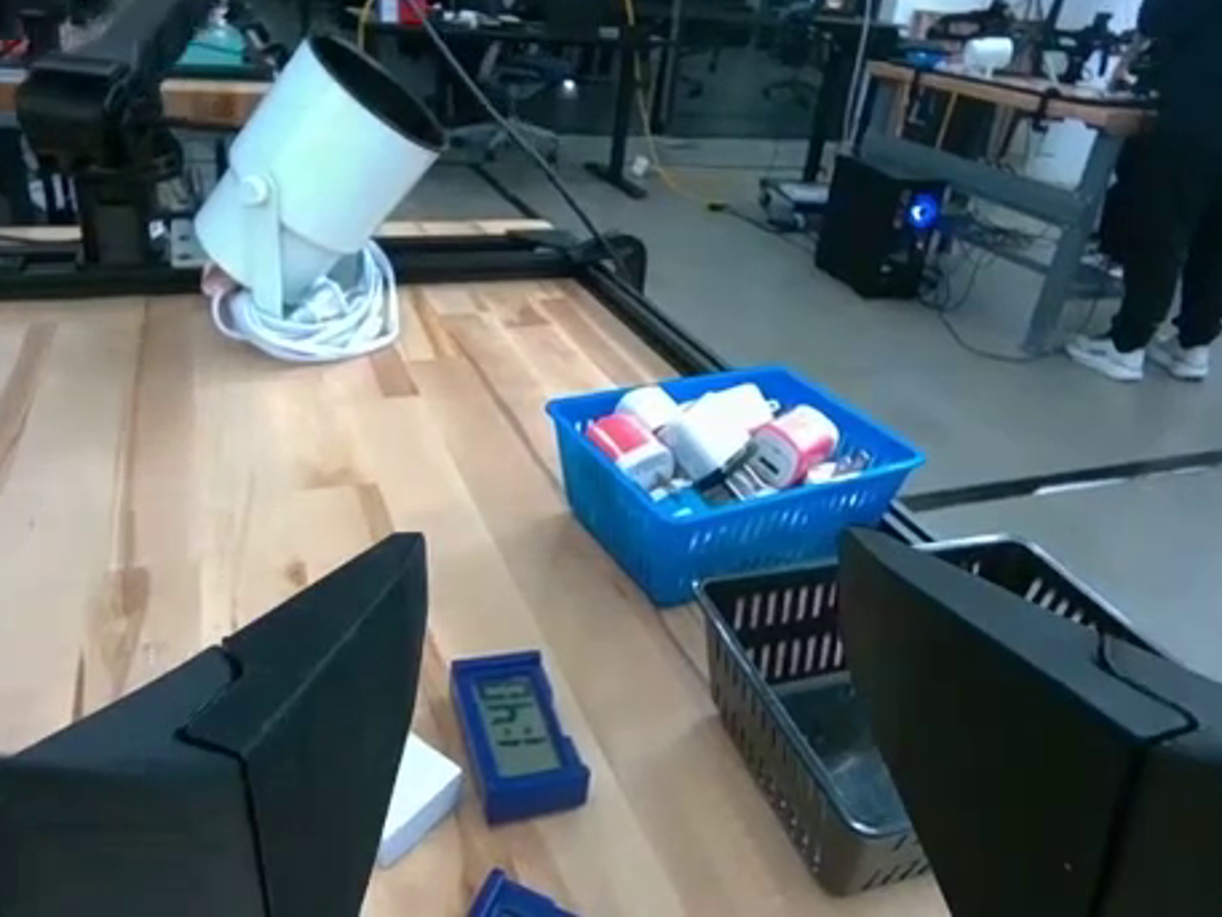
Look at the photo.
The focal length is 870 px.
The real-world width of the blue card is close to 3.4 cm.
The blue card has a depth from the camera of 30.4 cm.
